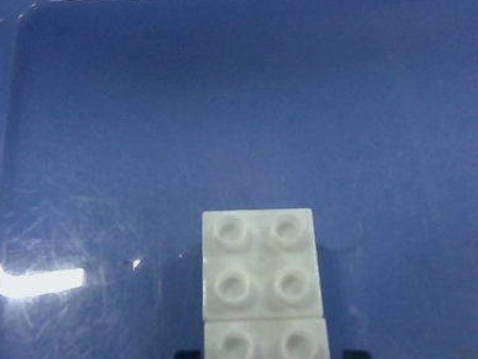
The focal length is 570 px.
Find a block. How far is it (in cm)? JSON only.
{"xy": [261, 275], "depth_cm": 15.6}
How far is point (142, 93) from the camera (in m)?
0.213
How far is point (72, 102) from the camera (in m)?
0.212
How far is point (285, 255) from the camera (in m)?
0.158
